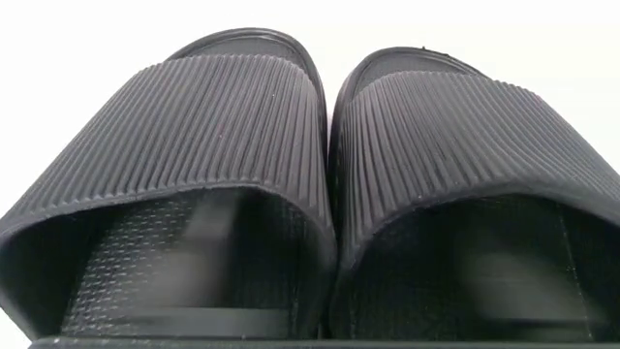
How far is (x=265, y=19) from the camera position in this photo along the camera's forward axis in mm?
229

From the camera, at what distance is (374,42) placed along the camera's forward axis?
234 mm
